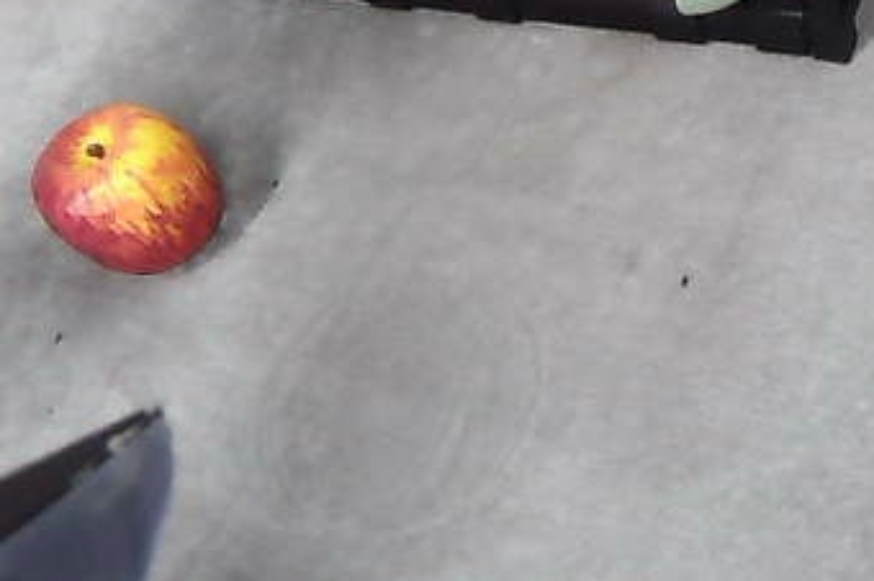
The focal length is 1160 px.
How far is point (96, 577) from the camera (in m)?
0.11
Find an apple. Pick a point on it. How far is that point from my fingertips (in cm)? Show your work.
Where the fingertips would meet: at (595, 440), depth ~ 13.4 cm
Apple: at (127, 183), depth ~ 49.4 cm
Forward = object depth - fingertip depth = 49.4 - 13.4 = 36.0 cm
Right of the fingertips ~ -19.9 cm
Down from the fingertips ~ -4.0 cm
Total distance = sqrt(forward**2 + right**2 + down**2) = sqrt(36.0**2 + (-19.9)**2 + (-4.0)**2) = 41.3 cm
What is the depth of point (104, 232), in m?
0.50
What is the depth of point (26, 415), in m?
0.52
